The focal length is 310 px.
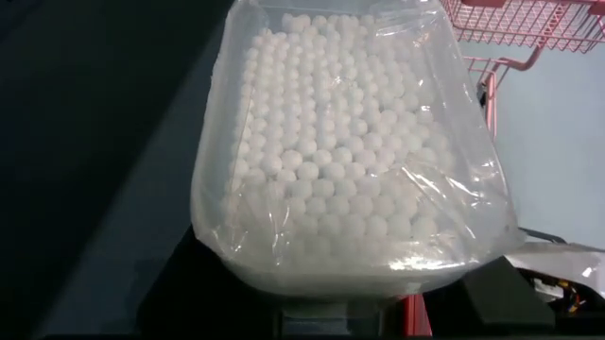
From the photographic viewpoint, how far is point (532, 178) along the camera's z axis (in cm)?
118.2

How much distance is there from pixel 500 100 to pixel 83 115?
5.300 feet

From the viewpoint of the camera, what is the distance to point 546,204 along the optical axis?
112.7cm

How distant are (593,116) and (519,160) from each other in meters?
0.516

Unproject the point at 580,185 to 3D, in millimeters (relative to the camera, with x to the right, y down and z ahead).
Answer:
(1077, 32, 1181)

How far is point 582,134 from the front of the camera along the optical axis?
4.327ft

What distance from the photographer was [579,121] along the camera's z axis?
1357 mm

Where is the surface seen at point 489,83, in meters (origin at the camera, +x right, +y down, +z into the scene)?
(0.734, -0.365, 1.196)

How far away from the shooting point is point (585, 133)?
4.340 feet

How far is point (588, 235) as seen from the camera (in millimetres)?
1070

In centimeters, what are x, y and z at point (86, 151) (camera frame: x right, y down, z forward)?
(-11.4, -1.4, 16.4)

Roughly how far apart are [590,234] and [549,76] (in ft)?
2.750

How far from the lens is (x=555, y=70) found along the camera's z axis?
1521 mm

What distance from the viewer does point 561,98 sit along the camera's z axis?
142.2 cm

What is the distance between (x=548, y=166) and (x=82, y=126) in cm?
152.3

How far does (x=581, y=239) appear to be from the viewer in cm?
105.7

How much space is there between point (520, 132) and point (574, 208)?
1.171 feet
